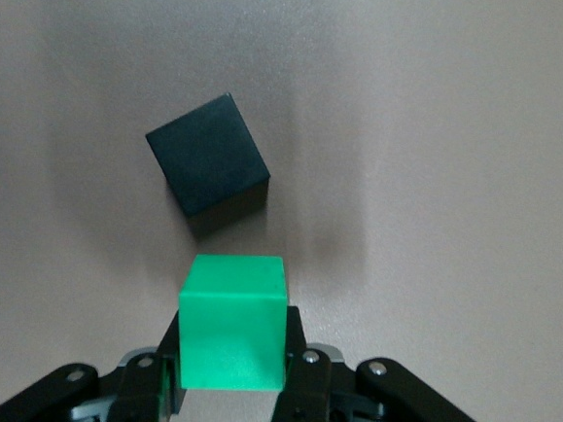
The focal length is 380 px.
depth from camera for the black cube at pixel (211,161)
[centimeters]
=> 13.5 centimeters
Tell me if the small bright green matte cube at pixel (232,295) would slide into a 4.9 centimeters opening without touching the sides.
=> yes
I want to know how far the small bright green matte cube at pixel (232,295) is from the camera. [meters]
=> 0.116 meters
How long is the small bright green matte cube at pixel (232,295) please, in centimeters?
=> 4.7 centimeters
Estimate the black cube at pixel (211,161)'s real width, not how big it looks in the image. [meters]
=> 0.034 meters
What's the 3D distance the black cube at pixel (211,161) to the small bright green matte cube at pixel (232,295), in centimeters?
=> 4.7 centimeters
